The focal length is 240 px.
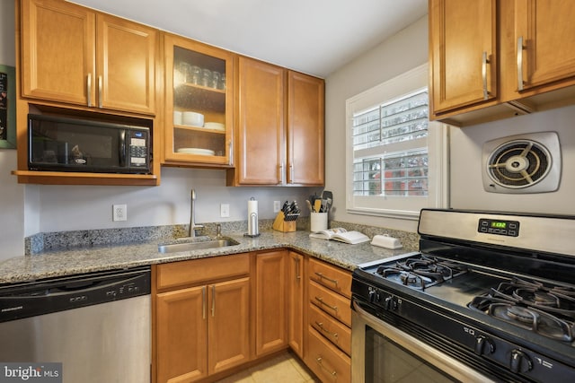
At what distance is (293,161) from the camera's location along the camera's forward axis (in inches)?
87.5

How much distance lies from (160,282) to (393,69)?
2.05 m

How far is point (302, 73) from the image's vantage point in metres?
2.26

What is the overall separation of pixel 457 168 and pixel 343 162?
923mm

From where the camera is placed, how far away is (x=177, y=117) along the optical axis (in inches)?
70.2

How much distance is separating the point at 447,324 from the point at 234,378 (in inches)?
58.1

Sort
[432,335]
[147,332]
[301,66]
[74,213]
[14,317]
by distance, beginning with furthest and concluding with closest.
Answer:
1. [301,66]
2. [74,213]
3. [147,332]
4. [14,317]
5. [432,335]

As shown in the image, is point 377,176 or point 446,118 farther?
point 377,176

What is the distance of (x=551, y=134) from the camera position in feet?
3.56

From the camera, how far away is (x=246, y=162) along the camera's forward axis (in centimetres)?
200

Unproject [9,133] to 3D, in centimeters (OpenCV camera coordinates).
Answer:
(-157, -33, 138)

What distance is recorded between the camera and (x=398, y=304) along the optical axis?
958 millimetres

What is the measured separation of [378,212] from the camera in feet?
6.02

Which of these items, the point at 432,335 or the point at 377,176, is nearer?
the point at 432,335

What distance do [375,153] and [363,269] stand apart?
1.01 meters

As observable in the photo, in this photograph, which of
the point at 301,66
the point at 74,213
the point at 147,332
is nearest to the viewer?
the point at 147,332

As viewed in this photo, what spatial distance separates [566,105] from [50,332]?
2.52 m

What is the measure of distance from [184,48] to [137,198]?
1.16 metres

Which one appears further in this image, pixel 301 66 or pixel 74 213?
pixel 301 66

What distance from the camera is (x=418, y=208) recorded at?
1.59m

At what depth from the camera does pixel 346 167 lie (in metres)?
2.13

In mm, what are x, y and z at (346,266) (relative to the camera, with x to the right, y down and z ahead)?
(310, 397, 1288)

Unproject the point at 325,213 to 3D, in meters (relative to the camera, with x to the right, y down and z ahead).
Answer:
(0.34, 0.20, 2.19)
